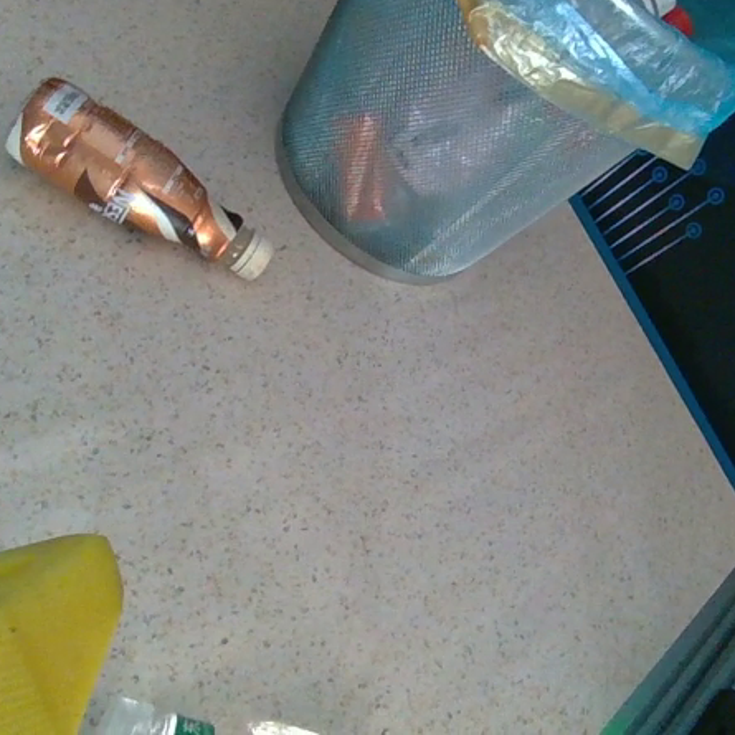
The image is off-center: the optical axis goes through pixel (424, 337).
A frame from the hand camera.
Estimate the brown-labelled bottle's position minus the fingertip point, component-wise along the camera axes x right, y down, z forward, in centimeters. (-20.5, -14.8, 27.3)
